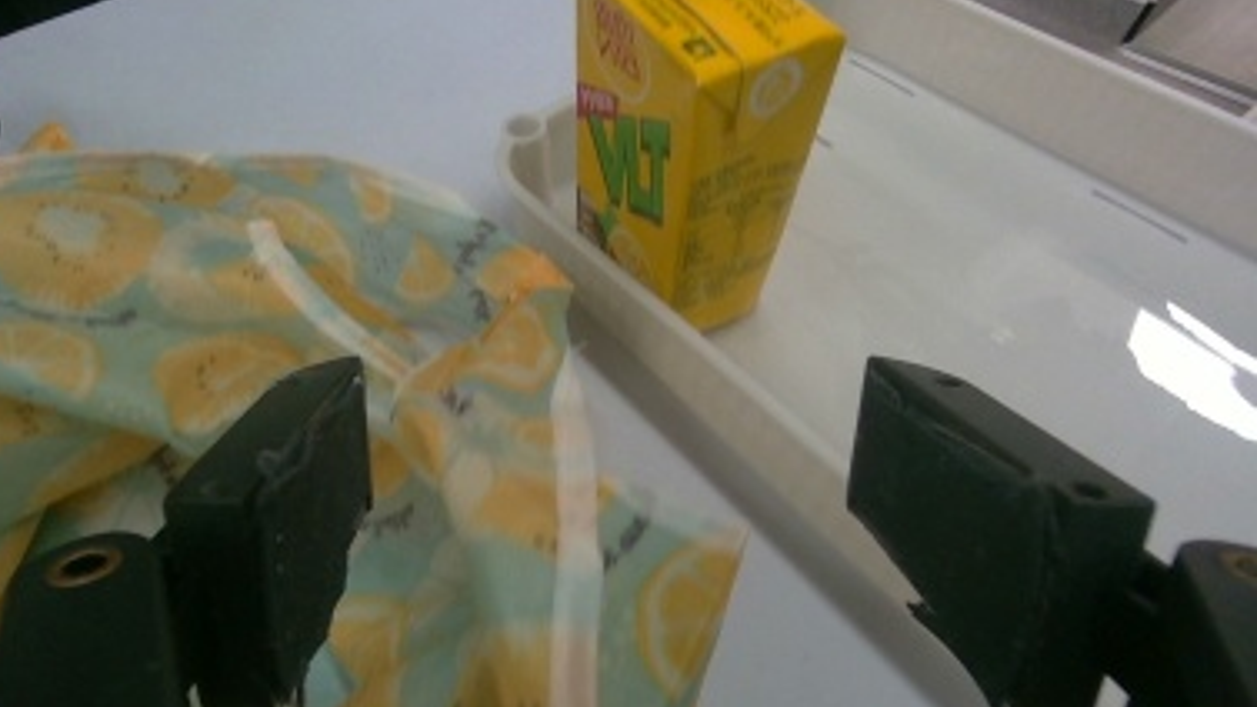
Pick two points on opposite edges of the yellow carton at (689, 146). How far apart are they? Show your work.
Real size ≈ 6.6 cm
Endpoints: (578, 146), (811, 146)
Apparent size = 811 - 578 = 233 px
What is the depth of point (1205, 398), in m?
0.23
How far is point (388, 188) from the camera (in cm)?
22.3
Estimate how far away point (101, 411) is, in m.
0.18
